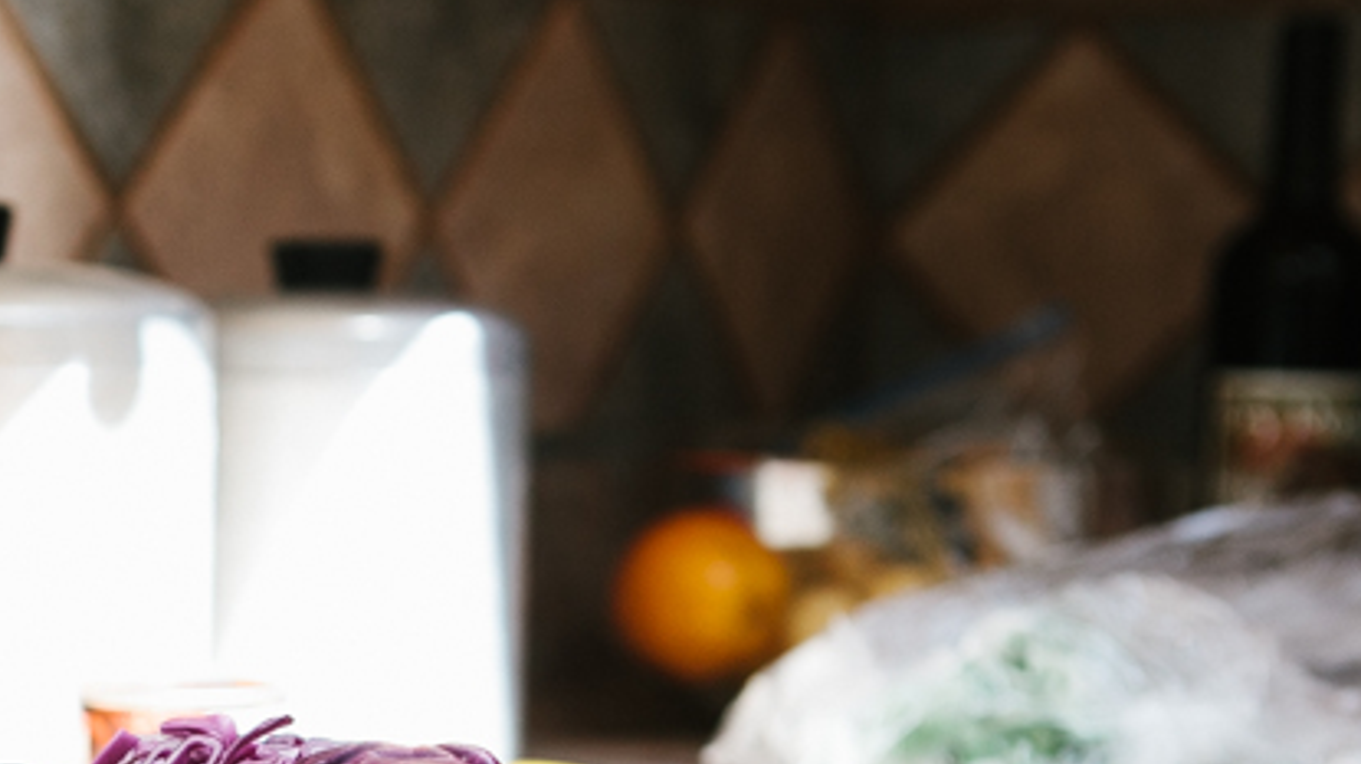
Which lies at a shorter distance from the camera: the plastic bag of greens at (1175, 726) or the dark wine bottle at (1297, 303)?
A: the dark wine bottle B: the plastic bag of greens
B
